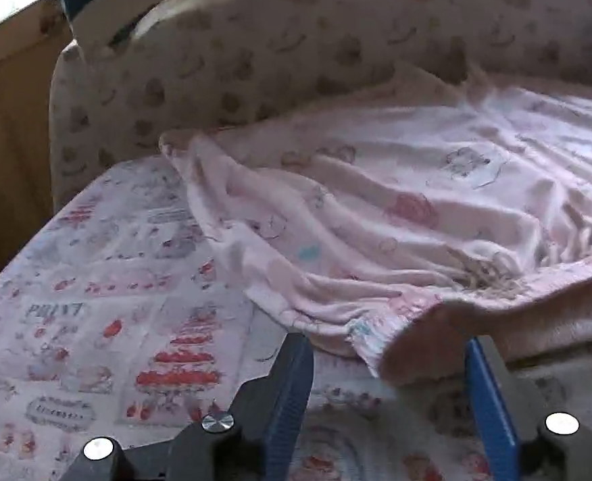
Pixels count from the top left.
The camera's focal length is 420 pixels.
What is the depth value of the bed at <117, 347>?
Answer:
In camera coordinates, the bed at <117, 347> has a depth of 6.9 in.
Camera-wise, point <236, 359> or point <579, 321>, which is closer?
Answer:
Between point <579, 321> and point <236, 359>, the nearer to the camera turns out to be point <579, 321>.
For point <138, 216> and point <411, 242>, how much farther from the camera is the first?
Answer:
Depth-wise, point <138, 216> exceeds point <411, 242> by 4.8 in.
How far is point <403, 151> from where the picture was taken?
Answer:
Measured from the camera, point <403, 151> is 10.9 in away.
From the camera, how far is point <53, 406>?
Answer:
The distance from the camera to point <53, 406> is 6.0 in.
